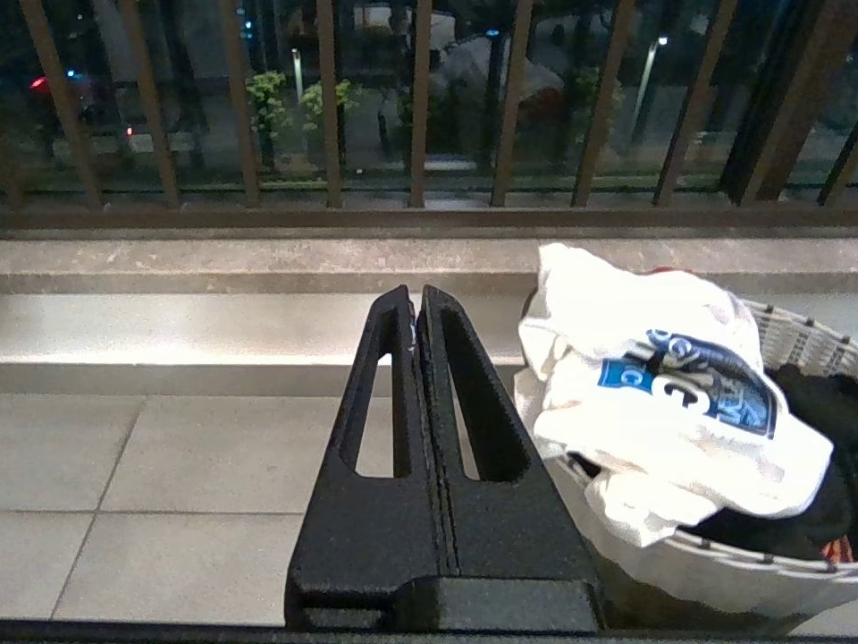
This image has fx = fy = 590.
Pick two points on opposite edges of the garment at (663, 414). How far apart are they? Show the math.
Physical size ≈ 29.4 cm
Endpoints: (561, 245), (720, 507)
Size in pixels = √((720 - 561)² + (507 - 245)²) = 306 px
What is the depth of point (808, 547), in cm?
48.5
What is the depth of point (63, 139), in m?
0.885
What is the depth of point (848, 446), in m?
0.544
